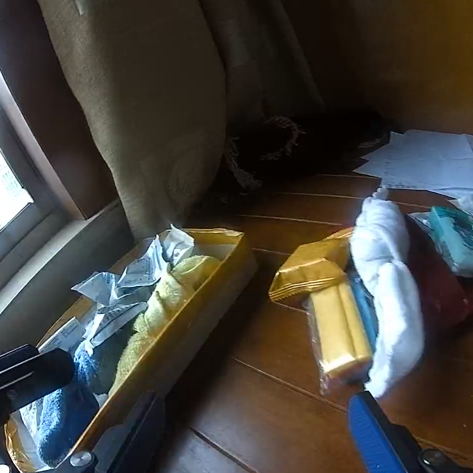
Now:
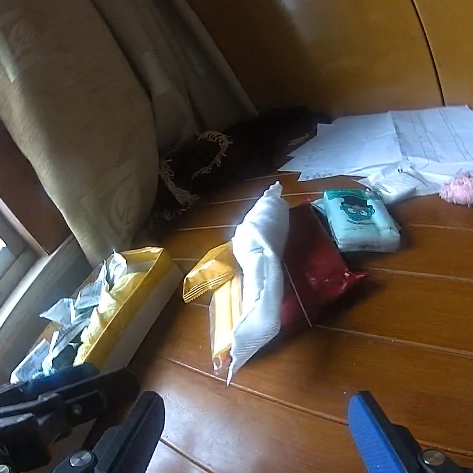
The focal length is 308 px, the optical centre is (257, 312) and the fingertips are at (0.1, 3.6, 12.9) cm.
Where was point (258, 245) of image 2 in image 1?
[388, 253]
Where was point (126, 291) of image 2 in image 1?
[195, 277]
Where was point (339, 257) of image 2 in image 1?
[456, 282]
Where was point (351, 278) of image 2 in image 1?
[470, 307]
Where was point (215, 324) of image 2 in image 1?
[320, 334]
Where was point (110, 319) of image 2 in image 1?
[177, 309]
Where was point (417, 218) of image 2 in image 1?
out of view
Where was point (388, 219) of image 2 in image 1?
out of view
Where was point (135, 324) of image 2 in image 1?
[204, 318]
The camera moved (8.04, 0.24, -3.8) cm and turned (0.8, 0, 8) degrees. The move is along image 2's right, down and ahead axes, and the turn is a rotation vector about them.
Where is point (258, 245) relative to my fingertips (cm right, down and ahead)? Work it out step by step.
Same point in image 1: (388, 253)
Lens distortion: too large to triangulate
Depth by eye ~ 21.2 cm
Right of the camera = (x - centre x) * depth / focal length = (258 - 257) * 21.2 / 308 = 0.1 cm
Down from the camera = (y - centre y) * depth / focal length = (245 - 312) * 21.2 / 308 = -4.6 cm
Offset = (right, down, depth) - fingertips = (0.1, -4.6, 21.2) - (0.1, 3.6, 12.9) = (0.0, -8.2, 8.3) cm
Between the fingers? no
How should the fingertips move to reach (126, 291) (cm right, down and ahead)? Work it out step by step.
Same point in image 1: (195, 277)
Lens distortion: too large to triangulate
Depth by eye ~ 30.9 cm
Right of the camera ~ -14.0 cm
Down from the camera ~ -2.2 cm
Offset = (right, down, depth) - fingertips = (-14.0, -2.2, 30.9) - (0.1, 3.6, 12.9) = (-14.1, -5.8, 18.0) cm
Between the fingers? no
